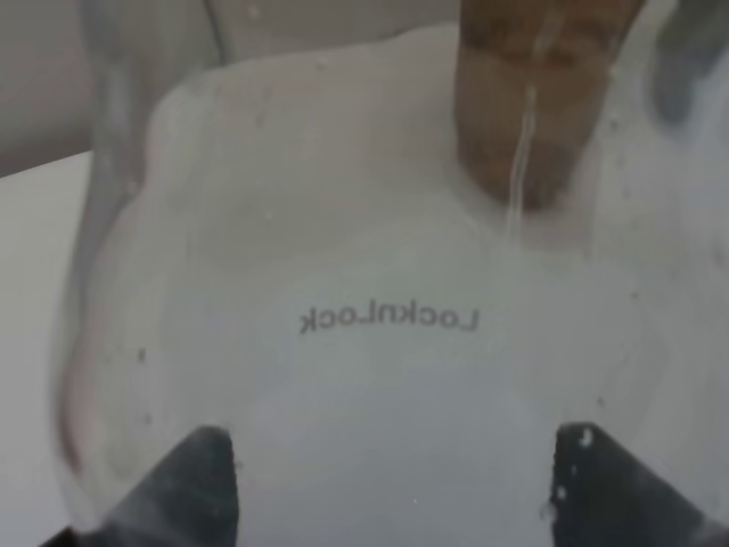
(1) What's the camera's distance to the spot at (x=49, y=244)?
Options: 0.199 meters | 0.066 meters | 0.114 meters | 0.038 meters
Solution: 0.199 meters
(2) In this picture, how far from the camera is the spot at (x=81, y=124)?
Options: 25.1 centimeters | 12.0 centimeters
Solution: 25.1 centimeters
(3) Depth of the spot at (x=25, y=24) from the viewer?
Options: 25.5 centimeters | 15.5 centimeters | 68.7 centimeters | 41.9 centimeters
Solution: 25.5 centimeters
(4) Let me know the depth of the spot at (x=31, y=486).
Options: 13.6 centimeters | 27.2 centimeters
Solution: 13.6 centimeters
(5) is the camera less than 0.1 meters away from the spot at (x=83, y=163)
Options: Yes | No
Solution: No
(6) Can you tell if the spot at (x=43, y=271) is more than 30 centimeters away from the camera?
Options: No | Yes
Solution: No
